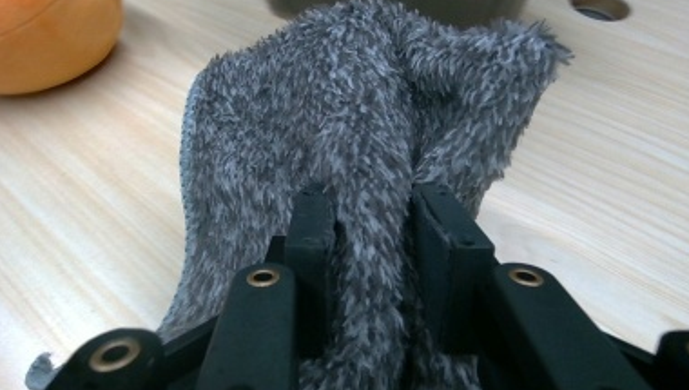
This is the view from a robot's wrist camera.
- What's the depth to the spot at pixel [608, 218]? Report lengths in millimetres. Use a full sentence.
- The spot at pixel [608, 218] lies at roughly 221 millimetres from the camera.
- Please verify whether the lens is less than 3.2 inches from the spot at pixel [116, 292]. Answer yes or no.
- no
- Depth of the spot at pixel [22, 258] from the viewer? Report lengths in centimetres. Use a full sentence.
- Measured from the camera, the spot at pixel [22, 258] is 20.0 centimetres away.
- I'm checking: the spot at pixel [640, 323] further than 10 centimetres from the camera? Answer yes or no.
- yes
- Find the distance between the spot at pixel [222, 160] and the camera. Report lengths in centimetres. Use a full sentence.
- The spot at pixel [222, 160] appears at a camera distance of 14.2 centimetres.
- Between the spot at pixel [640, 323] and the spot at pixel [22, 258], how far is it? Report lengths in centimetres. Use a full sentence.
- The actual distance between the spot at pixel [22, 258] and the spot at pixel [640, 323] is close to 30.9 centimetres.
